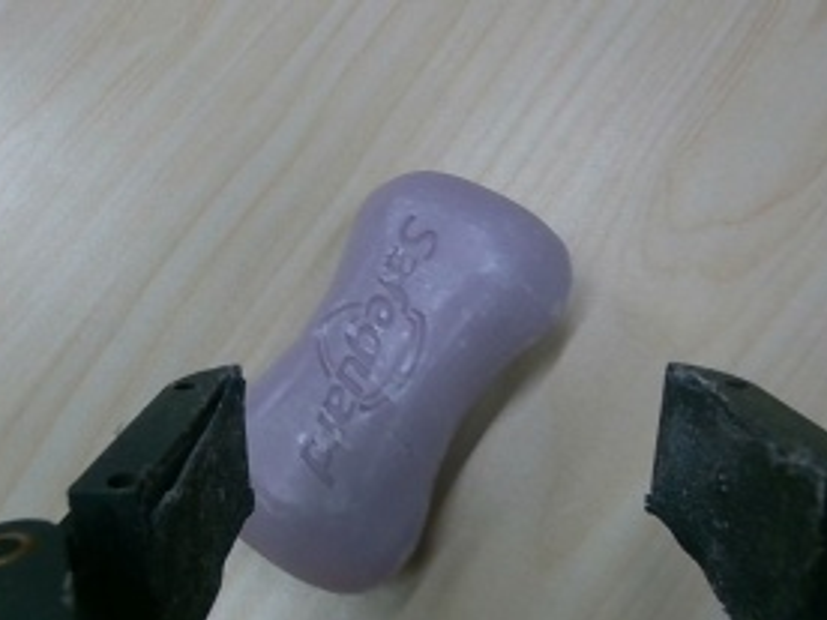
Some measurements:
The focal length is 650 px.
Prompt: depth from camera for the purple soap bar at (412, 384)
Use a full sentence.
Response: Looking through the camera, the purple soap bar at (412, 384) is about 13.1 cm away.

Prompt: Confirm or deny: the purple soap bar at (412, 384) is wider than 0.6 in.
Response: Yes.

